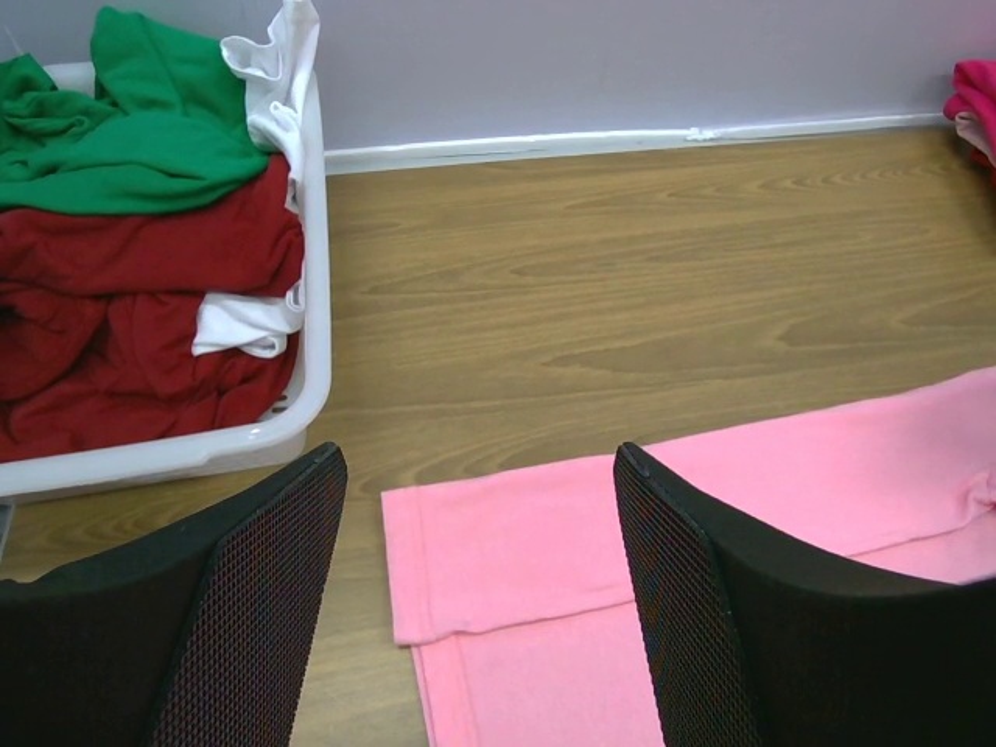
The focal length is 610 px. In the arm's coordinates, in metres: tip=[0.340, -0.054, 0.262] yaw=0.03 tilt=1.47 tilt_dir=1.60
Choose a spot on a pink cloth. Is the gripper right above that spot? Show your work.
Pink cloth: at (509, 576)
Spot straight below the gripper: (478, 651)
Offset right in the image ≈ 0.018 m
Offset up in the image ≈ 0.042 m
Image right, in the arm's axes = (cos(yaw), sin(yaw)) = (cos(0.03), sin(0.03)) = (1.000, 0.030)
Image up, in the arm's axes = (-sin(yaw), cos(yaw)) = (-0.030, 1.000)
Move = offset right × image right + offset up × image up = 0.018 × (1.000, 0.030) + 0.042 × (-0.030, 1.000) = (0.017, 0.043) m
Goal = tip + move = (0.340, -0.054) + (0.017, 0.043) = (0.357, -0.011) m
Length of the move = √(0.017² + 0.043²) = 0.046 m
Lined up (within 0.02 m)? 0.046 ≥ 0.02, so no
